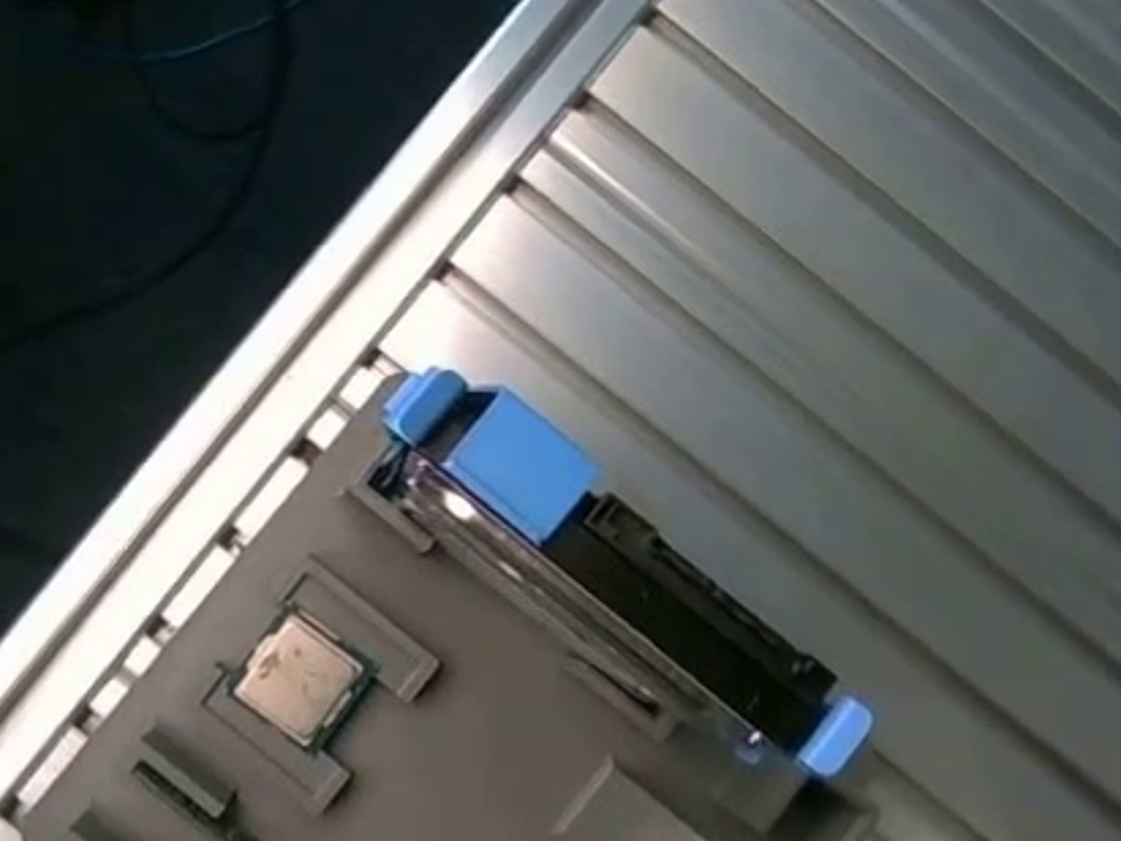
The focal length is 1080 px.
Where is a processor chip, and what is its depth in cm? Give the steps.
Position in the image: (297, 681)
Edge pixels: (255, 647), (344, 710)
Size in pixels = √((344 - 255)² + (710 - 647)²) = 109 px
True size ≈ 3.6 cm
Depth = focal length × true size / size in pixels = 1080 × 3.6 / 109 = 35.7 cm
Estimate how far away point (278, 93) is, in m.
1.220
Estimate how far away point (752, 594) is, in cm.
37.8
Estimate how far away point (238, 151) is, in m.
1.215
